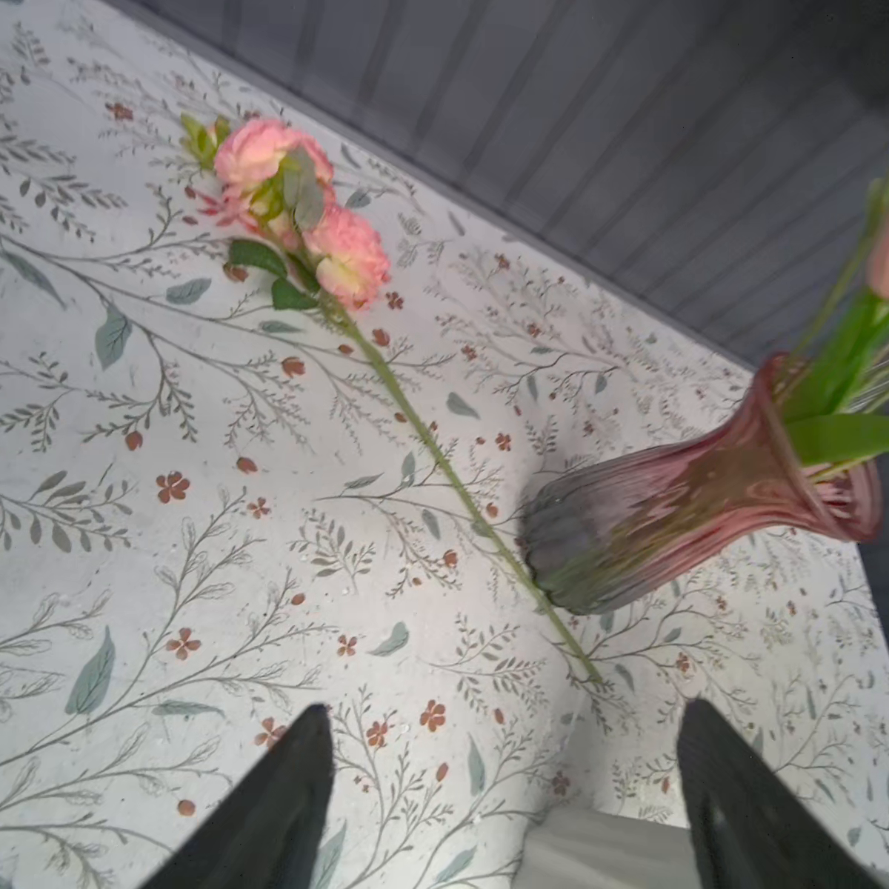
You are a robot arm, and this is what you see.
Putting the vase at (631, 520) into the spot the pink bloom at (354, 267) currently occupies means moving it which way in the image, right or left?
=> Left.
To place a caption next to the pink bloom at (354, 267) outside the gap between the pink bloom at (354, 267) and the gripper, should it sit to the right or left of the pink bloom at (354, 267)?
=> Left.
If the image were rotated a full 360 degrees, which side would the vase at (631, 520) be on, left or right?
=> Right.
